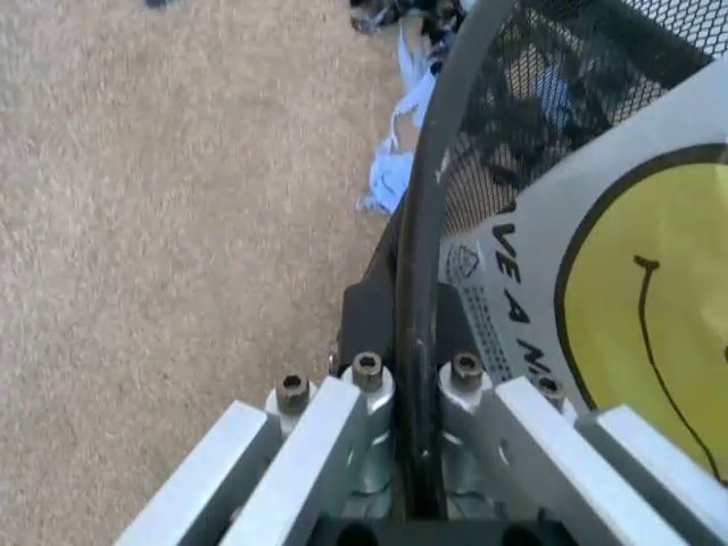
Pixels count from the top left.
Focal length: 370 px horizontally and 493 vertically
Between the surface at (82, 389) and the surface at (121, 390), how far is it?
Answer:
3.2 centimeters.
How far is the surface at (364, 81) away from the surface at (255, 307)?
Answer:
20.9 centimeters.
I need to know if the surface at (276, 33) is closer than 70 centimeters to the camera. (yes/no)
Answer:
Yes.
